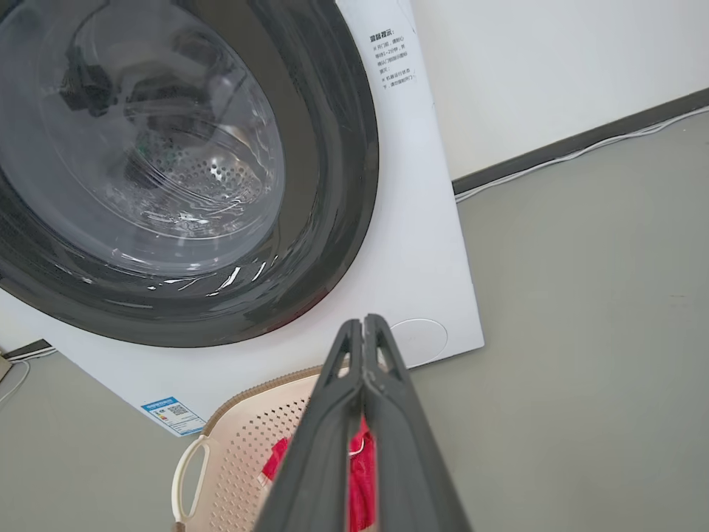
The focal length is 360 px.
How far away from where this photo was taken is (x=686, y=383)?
43.0 centimetres

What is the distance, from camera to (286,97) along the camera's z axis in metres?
0.321

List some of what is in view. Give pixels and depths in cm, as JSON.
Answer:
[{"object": "basket", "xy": [240, 436], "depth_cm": 52.4}]

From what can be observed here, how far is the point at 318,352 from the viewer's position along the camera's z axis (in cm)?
54.4

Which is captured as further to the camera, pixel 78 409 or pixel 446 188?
pixel 78 409

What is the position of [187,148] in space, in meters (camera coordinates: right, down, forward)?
(-0.184, -0.131, 0.399)

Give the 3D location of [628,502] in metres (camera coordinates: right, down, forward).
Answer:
(0.293, 0.253, 0.370)

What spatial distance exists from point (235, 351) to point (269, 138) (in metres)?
0.313

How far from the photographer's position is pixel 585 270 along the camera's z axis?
613 mm

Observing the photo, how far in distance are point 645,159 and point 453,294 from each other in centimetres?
60.8

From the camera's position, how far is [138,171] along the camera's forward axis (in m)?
0.407

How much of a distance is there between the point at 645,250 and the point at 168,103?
0.737 meters

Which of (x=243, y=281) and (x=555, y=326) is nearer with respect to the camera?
(x=243, y=281)

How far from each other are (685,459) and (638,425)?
5.3 centimetres

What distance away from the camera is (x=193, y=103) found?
0.370 meters

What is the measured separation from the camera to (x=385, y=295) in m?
0.491

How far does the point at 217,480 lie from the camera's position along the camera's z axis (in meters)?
0.476

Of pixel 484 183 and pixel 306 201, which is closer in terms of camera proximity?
pixel 306 201
